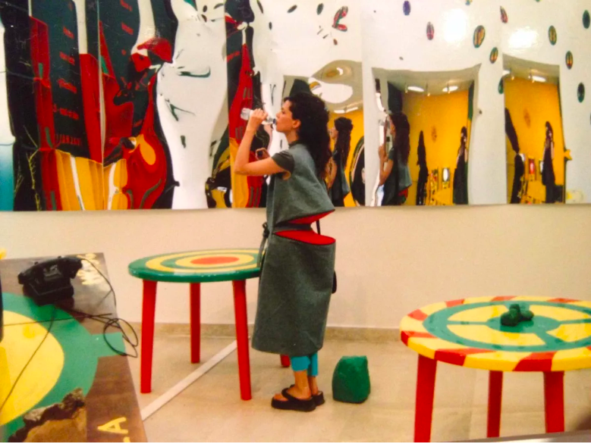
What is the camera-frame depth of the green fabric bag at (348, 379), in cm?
202.9
